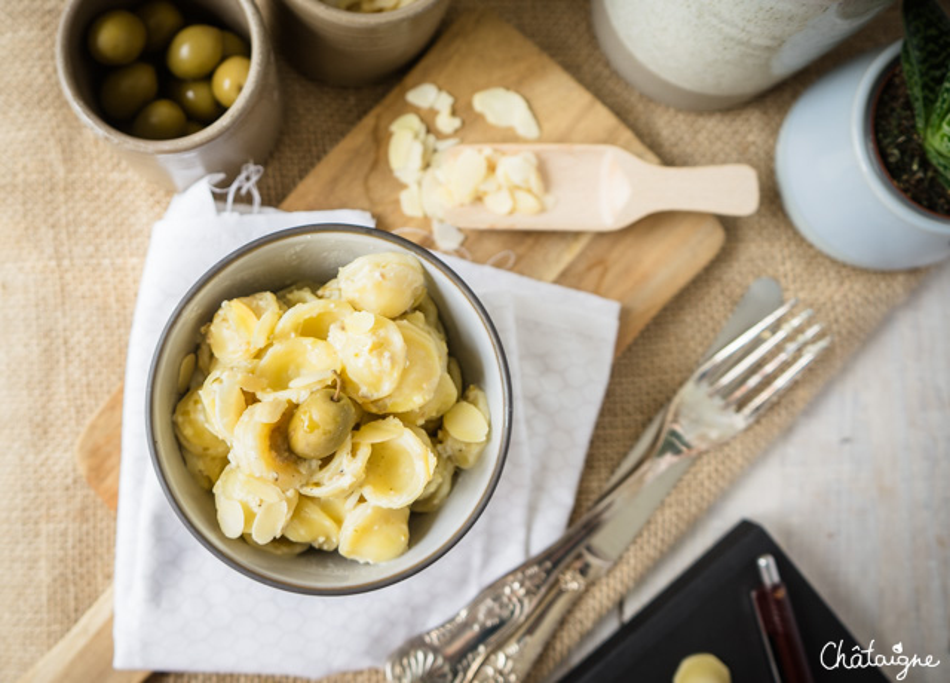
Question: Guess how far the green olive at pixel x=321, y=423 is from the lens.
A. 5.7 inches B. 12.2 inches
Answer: B

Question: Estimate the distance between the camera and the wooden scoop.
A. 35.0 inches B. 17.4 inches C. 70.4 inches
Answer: B

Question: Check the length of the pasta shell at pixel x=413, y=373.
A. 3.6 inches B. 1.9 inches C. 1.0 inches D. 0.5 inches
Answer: C

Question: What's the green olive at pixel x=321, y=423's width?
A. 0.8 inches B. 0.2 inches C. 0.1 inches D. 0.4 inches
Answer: A

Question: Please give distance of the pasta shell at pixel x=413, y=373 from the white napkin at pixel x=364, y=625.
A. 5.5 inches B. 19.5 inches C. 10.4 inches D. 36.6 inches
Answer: A

